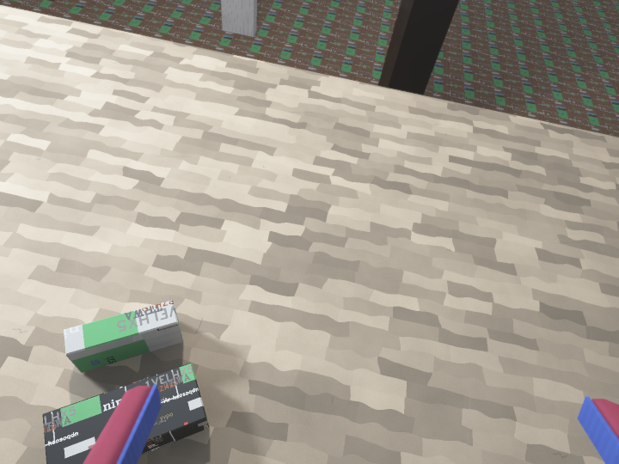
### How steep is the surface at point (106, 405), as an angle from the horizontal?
0 deg

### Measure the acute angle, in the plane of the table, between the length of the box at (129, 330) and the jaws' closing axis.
23 deg

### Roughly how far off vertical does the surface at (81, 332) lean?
90 deg

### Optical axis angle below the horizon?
53 deg

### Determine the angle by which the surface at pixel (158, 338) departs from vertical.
0 deg

